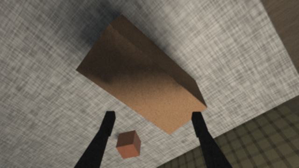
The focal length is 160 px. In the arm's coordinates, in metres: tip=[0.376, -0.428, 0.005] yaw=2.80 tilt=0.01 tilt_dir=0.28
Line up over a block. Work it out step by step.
Block: pixel (128, 144)
Where the gripper would land: (153, 89)
Error right in the picture ~ -0.050 m
Error up in the picture ~ -0.158 m
Picture right, in the arm's axes = (cos(yaw), sin(yaw)) = (cos(2.80), sin(2.80)) = (-0.942, 0.335)
Picture up, in the arm's axes = (-sin(yaw), cos(yaw)) = (-0.335, -0.942)
Move = error right * picture right + error up * picture up = -0.050 * (-0.942, 0.335) + (-0.158) * (-0.335, -0.942) = (0.100, 0.132) m
New position = tip + move = (0.376, -0.428) + (0.100, 0.132) = (0.476, -0.296) m
Distance to move = sqrt(0.100**2 + 0.132**2) = 0.166 m
Lined up before moving (within 0.02 m)? 0.166 >= 0.02, so no
